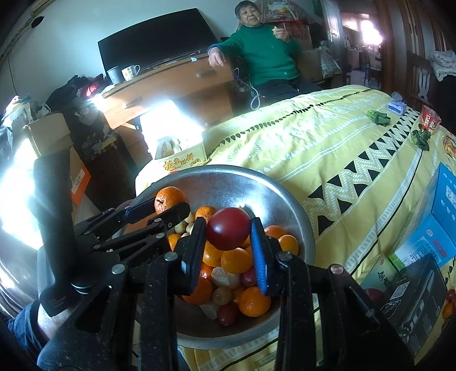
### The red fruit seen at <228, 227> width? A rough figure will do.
about 3 centimetres

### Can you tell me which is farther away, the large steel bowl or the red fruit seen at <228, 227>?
the large steel bowl

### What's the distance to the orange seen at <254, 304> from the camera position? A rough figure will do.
about 15 centimetres

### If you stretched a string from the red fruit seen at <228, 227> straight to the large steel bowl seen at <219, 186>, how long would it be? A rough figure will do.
about 21 centimetres

